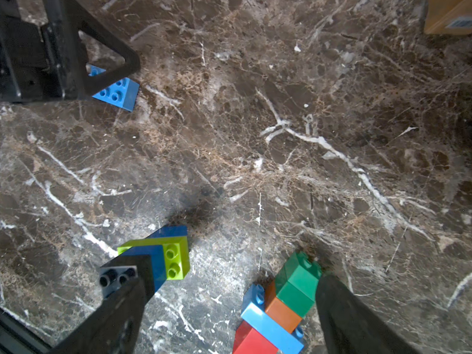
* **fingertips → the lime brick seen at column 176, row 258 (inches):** 4
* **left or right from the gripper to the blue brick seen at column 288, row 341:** right
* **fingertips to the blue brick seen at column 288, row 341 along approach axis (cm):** 5
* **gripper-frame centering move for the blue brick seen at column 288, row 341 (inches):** 2 right and 6 down
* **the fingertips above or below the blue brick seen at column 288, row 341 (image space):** above
